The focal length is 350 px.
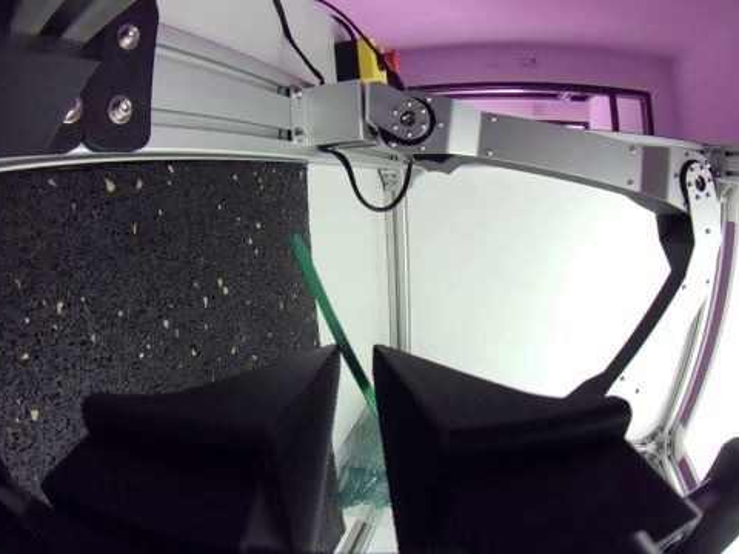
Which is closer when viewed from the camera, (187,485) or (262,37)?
(187,485)

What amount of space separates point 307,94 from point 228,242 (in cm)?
15.0

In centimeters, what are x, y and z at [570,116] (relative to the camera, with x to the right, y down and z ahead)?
(156.9, -122.1, 217.9)

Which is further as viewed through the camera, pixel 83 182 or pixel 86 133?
pixel 83 182

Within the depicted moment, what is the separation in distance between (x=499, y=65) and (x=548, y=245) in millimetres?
2263

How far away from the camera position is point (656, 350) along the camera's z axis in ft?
2.017

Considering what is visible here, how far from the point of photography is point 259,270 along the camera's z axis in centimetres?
28.9

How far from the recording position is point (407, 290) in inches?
29.26

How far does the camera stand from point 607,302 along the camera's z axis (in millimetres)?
643

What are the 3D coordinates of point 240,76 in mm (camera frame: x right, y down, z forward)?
(-93, -145, 212)

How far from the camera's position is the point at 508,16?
5.374 feet

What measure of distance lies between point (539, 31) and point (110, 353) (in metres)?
2.738

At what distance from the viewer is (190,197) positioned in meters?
0.208

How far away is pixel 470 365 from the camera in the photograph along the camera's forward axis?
77.9 cm

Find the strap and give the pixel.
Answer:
[319, 285]

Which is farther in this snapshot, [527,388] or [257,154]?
[527,388]

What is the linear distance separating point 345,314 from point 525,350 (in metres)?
0.459

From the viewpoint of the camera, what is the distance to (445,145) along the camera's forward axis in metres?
0.275
